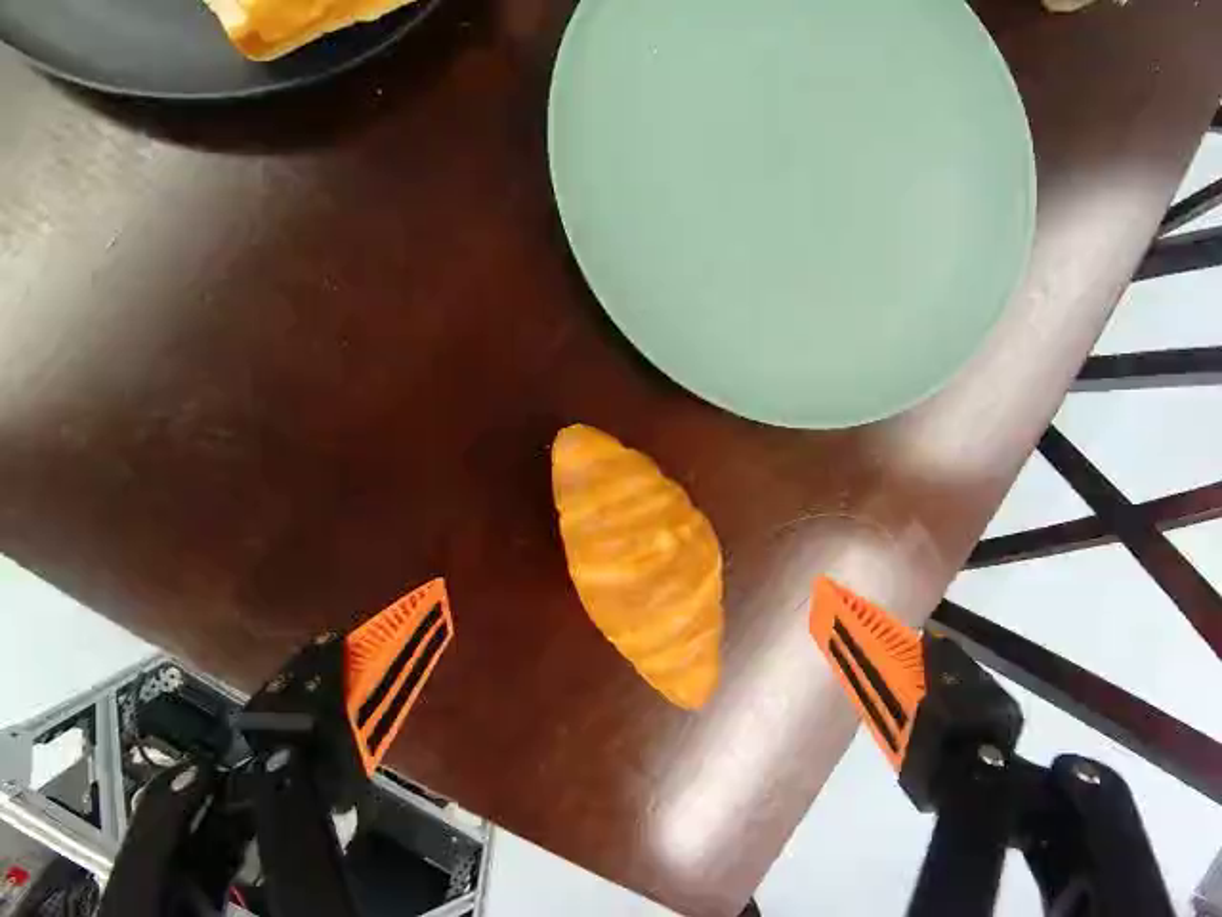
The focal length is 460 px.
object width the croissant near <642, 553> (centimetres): 6.5
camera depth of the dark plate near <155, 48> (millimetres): 177
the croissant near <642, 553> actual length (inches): 4.8
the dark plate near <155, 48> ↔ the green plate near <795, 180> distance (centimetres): 28.8
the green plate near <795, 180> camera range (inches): 9.0
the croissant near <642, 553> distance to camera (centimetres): 18.7
